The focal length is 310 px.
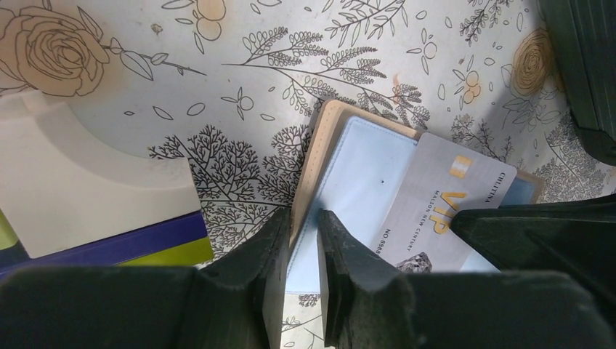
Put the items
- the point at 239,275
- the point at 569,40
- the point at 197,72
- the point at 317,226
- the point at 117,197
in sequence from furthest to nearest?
the point at 569,40, the point at 317,226, the point at 197,72, the point at 117,197, the point at 239,275

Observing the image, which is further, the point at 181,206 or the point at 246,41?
the point at 246,41

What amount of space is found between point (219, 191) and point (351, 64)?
0.08m

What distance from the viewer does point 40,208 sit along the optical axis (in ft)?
0.28

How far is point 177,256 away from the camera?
0.11 meters

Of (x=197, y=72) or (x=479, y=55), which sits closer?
(x=197, y=72)

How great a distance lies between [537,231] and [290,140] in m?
0.13

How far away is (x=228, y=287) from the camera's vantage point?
4.1 cm

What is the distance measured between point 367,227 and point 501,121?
0.11 metres

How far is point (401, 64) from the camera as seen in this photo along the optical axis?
0.499 feet

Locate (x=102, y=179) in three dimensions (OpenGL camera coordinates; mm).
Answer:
(-59, 0, -88)

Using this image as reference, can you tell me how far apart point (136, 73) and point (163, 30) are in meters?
0.02

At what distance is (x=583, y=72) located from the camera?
17.9 centimetres

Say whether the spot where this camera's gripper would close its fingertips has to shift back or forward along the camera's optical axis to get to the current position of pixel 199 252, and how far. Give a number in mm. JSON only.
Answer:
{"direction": "back", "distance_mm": 41}

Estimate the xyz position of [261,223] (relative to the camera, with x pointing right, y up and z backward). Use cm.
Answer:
(-2.3, -2.2, -15.1)

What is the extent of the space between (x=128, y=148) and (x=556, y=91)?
25.8 cm

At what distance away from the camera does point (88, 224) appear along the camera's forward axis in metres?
0.09

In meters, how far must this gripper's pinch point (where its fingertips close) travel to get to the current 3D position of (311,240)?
0.01

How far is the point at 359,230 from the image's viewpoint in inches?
6.60

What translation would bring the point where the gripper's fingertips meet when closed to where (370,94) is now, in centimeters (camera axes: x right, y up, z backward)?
(3.1, 5.9, -0.2)

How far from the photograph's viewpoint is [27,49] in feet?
0.31

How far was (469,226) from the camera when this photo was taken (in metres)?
0.17

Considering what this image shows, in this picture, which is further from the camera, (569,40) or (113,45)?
(569,40)

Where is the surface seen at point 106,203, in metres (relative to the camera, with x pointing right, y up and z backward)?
(-0.059, -0.008, -0.091)

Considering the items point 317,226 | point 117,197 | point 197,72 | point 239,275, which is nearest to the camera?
point 239,275

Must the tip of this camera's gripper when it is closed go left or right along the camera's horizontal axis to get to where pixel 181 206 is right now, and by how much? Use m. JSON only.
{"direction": "left", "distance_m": 0.039}

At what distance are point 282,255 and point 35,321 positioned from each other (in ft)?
0.27
